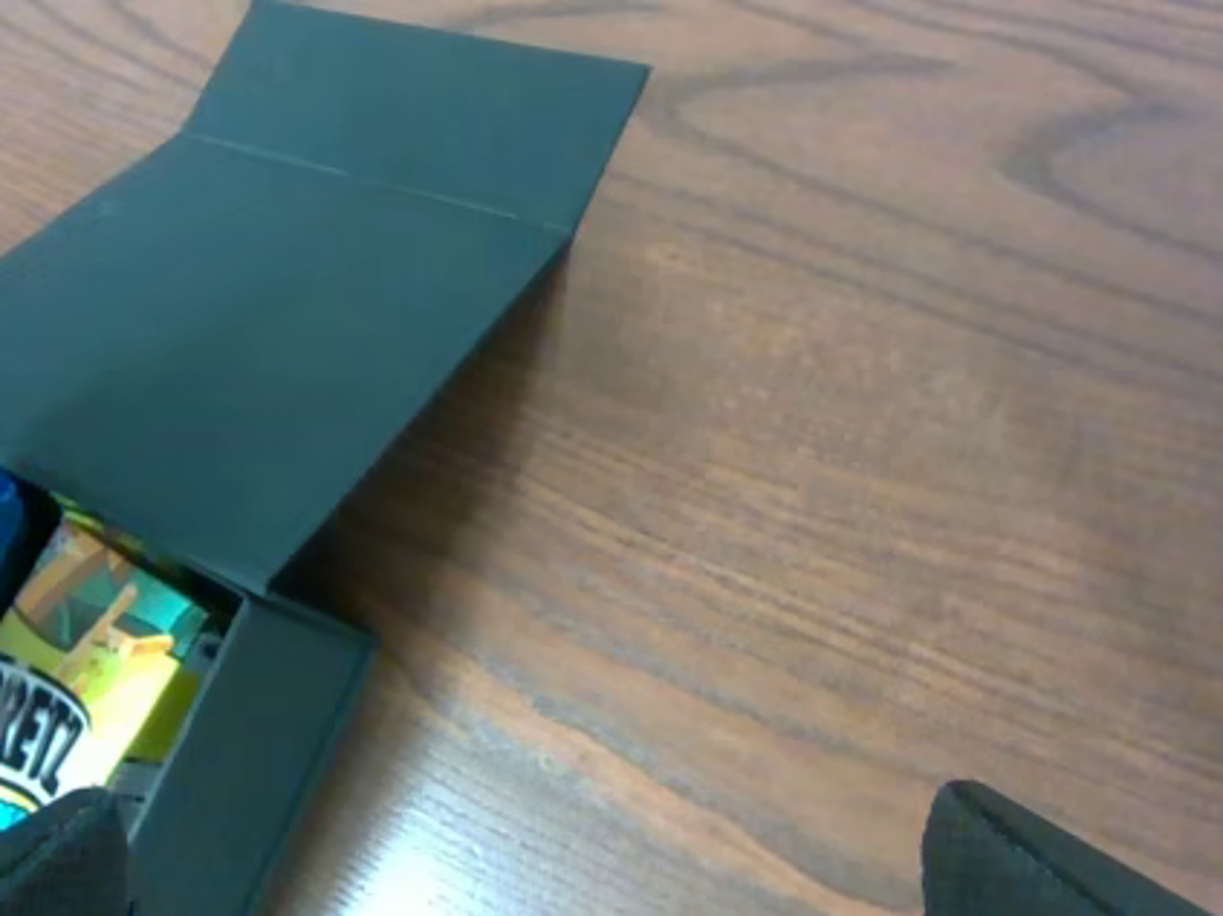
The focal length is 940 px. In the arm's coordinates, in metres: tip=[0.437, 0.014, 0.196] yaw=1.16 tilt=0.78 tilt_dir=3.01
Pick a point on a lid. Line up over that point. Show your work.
Lid: pixel (195, 351)
Where the gripper would land: (700, 836)
Gap right in the image ~ -0.157 m
Gap up in the image ~ 0.158 m
Image right, in the arm's axes = (cos(yaw), sin(yaw)) = (cos(1.16), sin(1.16)) = (0.399, 0.917)
Image up, in the arm's axes = (-sin(yaw), cos(yaw)) = (-0.917, 0.399)
Move = gap right * image right + gap up * image up = -0.157 * (0.399, 0.917) + 0.158 * (-0.917, 0.399) = (-0.208, -0.081) m
Goal = tip + move = (0.437, 0.014) + (-0.208, -0.081) = (0.229, -0.067) m
Length of the move = sqrt((-0.208)**2 + (-0.081)**2) = 0.223 m
Lined up already (within 0.02 m)? 0.223 >= 0.02, so no
